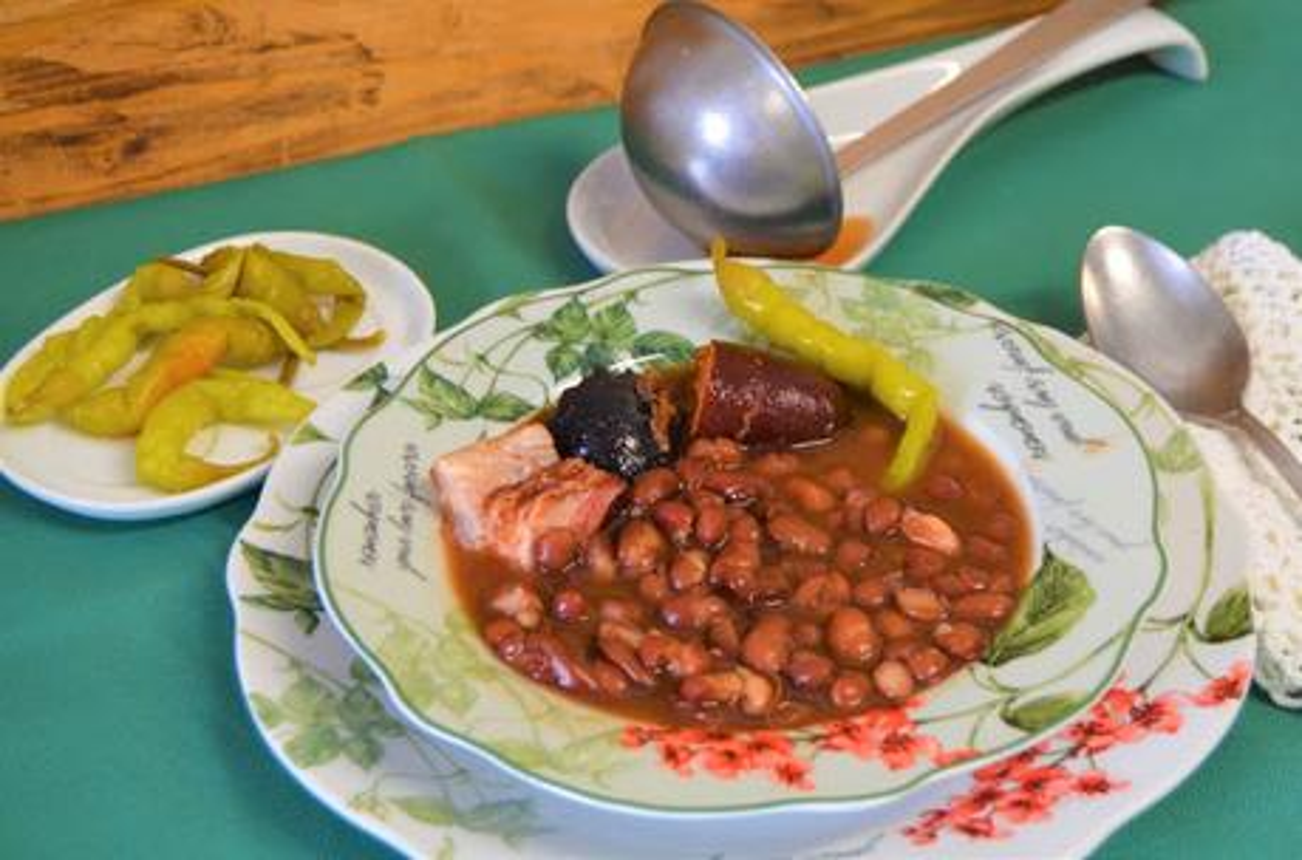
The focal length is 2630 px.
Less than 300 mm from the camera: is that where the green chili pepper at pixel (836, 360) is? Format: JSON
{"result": false}

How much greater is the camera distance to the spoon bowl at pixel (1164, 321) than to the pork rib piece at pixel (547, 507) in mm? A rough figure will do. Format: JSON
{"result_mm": 103}

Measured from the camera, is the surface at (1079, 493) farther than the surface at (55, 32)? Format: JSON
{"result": false}

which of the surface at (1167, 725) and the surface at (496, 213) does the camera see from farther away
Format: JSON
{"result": "surface at (496, 213)"}

